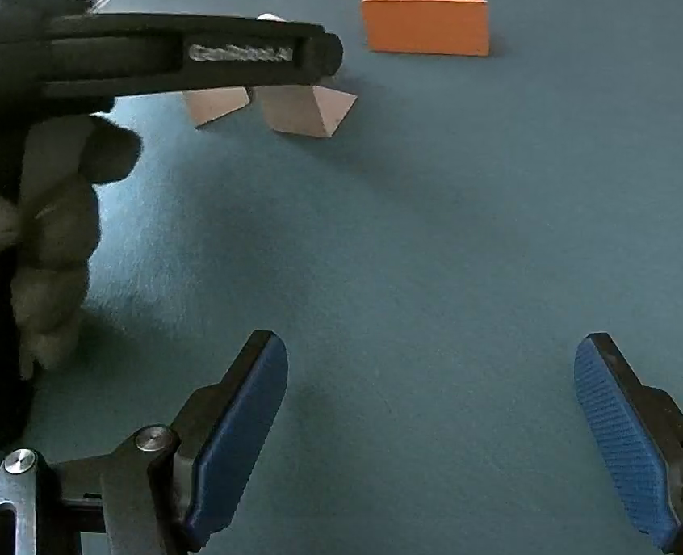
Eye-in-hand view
Prompt: Judging by depth only, is the surface at (249, 396) nearer to the viewer than the surface at (676, 191)?
Response: yes

Prompt: How much further from the camera does the surface at (231, 100) appear to be than the surface at (450, 251) (cm)? Just the number.
Response: 7.1

Prompt: How far from the camera would you say the surface at (232, 66) is (cm)? Just the number.
Response: 12.5

Prompt: Looking at this photo, what's the depth of the surface at (123, 102) (cm)? Just the number.
Response: 26.4

Prompt: How far is the surface at (387, 136) to the surface at (232, 66) (cm)? Just the number.
Response: 8.1

Prompt: In this image, is the surface at (387, 136) over 10 centimeters away from the camera?
Response: yes

